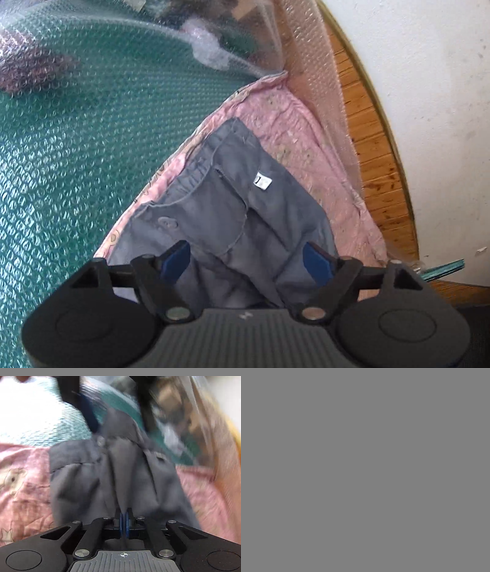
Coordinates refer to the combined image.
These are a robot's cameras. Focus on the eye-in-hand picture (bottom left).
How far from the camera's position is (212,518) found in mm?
410

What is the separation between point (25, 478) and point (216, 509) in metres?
0.587

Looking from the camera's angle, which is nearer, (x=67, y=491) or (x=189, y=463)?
(x=67, y=491)

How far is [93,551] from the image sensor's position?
5.9 cm

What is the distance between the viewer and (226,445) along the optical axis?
37.9 cm

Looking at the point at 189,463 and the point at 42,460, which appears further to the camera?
the point at 189,463

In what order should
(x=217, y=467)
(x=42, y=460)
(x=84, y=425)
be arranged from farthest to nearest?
(x=217, y=467), (x=84, y=425), (x=42, y=460)

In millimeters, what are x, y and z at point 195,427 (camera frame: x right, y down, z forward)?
(276, -180, 461)

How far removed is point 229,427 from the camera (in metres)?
0.359

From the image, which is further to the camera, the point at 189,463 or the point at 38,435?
the point at 189,463

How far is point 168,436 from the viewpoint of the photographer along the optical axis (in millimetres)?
476

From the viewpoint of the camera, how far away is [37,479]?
0.176 meters

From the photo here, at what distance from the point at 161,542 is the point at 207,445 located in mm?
519

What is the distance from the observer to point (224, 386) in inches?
18.28

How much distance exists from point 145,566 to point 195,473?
49.1 centimetres

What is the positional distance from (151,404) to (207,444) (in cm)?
25.3

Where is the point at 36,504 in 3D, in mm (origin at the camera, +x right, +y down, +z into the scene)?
(-112, 38, 161)

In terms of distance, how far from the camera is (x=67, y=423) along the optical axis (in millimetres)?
269

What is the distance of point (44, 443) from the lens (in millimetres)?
216

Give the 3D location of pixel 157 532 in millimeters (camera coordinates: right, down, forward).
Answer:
(21, 34, 76)

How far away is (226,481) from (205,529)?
0.694ft

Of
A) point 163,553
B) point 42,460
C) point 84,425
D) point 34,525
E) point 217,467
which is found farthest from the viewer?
point 217,467

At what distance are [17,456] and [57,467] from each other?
7.1cm
